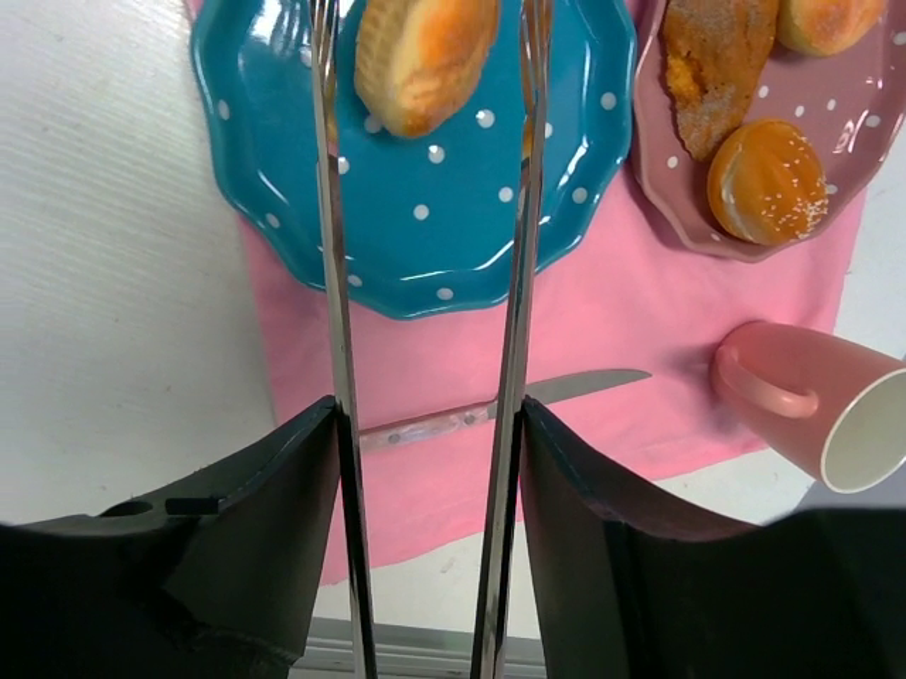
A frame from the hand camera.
Operator: which object is farther from the fingertips, the pink dotted plate @ (844, 98) or the mug? choose one please.
1) the mug 2) the pink dotted plate
Robot: 2) the pink dotted plate
Operator: Which is the farther of the golden bun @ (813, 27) and the teal plate @ (429, 201) from the gripper's fingertips?
1) the golden bun 2) the teal plate
Robot: 1) the golden bun
Operator: As the camera sees it, how much left or right, up or down, and forward or back does the orange pastry @ (766, 176) need to travel to get to the mug @ (823, 396)?
1) left by 1.8 inches / up by 4.5 inches / forward by 1.0 inches 2) left by 1.8 inches / down by 4.5 inches / forward by 1.0 inches 3) right by 1.8 inches / down by 4.5 inches / forward by 1.0 inches 4) right by 1.8 inches / up by 4.5 inches / forward by 1.0 inches
Robot: 3) right by 1.8 inches / down by 4.5 inches / forward by 1.0 inches
